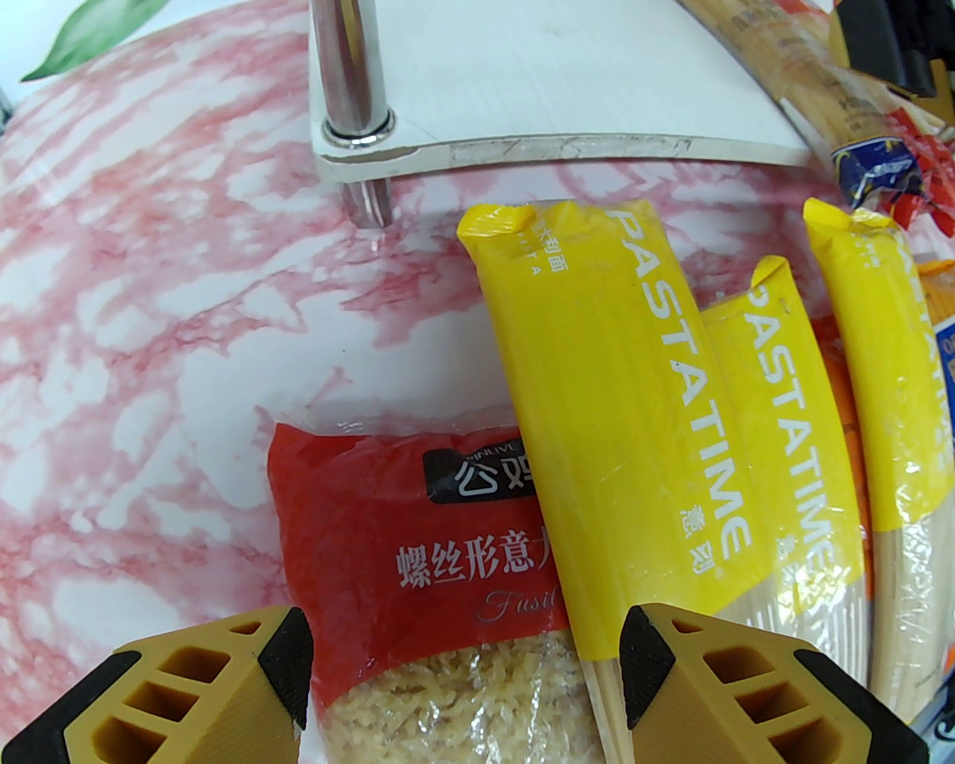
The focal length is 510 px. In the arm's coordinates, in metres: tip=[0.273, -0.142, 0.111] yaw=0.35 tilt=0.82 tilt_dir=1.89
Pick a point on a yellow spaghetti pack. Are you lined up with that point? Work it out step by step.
Yellow spaghetti pack: at (863, 256)
Where the gripper would land if lowered straight down: (433, 596)
Offset right in the picture ≈ 0.193 m
Offset up in the picture ≈ 0.121 m
Picture right, in the arm's axes = (cos(yaw), sin(yaw)) = (cos(0.35), sin(0.35)) = (0.939, 0.343)
Picture up, in the arm's axes = (-sin(yaw), cos(yaw)) = (-0.343, 0.939)
Move = offset right * picture right + offset up * picture up = 0.193 * (0.939, 0.343) + 0.121 * (-0.343, 0.939) = (0.140, 0.180) m
Target = tip + move = (0.273, -0.142) + (0.140, 0.180) = (0.413, 0.038) m
Distance to move = sqrt(0.140^2 + 0.180^2) = 0.228 m
Lined up (within 0.02 m)? 0.228 >= 0.02, so no
